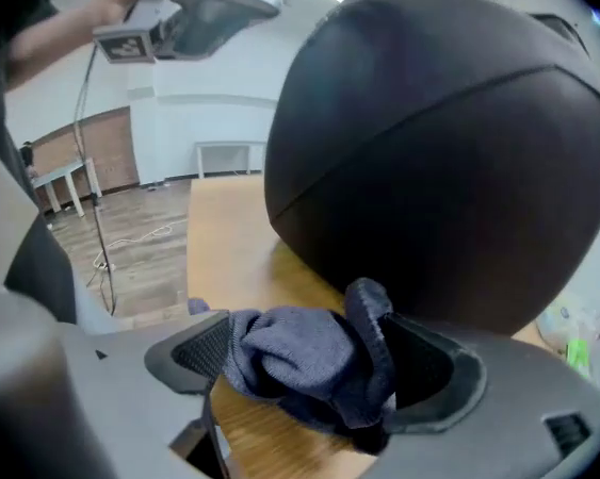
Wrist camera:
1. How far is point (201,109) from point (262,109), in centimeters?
109 centimeters.
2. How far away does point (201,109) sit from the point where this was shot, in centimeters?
198 centimeters.
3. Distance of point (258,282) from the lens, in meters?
0.17 meters.
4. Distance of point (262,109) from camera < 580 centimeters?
Yes.
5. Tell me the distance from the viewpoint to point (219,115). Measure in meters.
2.20 meters.
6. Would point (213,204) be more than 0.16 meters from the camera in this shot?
Yes.
